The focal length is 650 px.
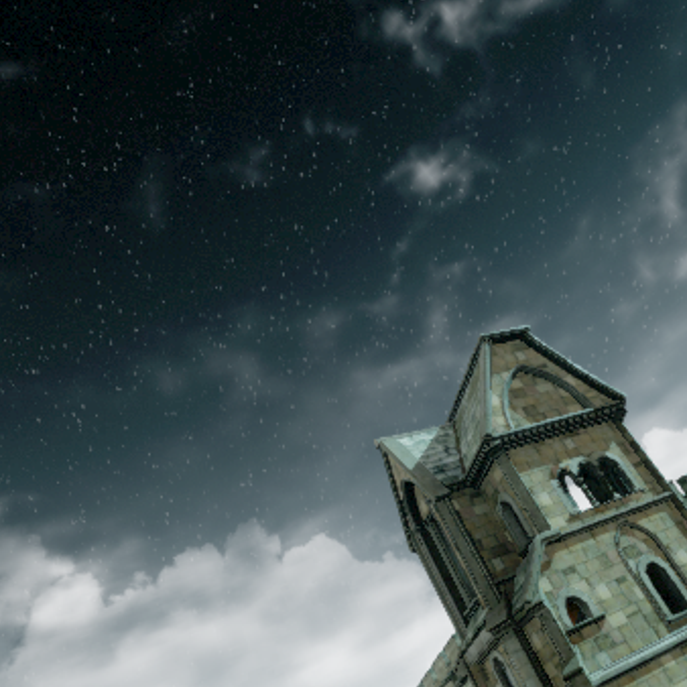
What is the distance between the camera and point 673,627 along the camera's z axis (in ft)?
61.0

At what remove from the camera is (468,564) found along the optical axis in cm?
2208

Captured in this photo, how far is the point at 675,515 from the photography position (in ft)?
70.8

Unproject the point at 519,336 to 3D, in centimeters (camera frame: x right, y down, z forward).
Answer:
(745, -12, 2644)

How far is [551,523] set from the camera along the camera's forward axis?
20.8 meters

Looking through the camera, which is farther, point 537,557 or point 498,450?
point 498,450

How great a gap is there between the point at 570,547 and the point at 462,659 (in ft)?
21.8

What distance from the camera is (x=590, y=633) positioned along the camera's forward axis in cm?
1815

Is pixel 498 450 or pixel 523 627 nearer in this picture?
pixel 523 627

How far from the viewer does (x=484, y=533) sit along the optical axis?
23.0 meters

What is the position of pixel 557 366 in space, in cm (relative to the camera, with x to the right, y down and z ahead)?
(893, 111, 2577)

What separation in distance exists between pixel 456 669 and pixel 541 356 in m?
12.8

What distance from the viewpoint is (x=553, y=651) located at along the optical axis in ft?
61.3

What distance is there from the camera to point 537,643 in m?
19.5

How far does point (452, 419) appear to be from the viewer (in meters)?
29.3

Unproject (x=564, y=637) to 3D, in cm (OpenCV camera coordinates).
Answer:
(665, 887, 1779)

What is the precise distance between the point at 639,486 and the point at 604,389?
4255mm

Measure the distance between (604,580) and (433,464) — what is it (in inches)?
327

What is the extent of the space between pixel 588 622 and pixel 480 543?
5192 millimetres

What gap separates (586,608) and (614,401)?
895 cm
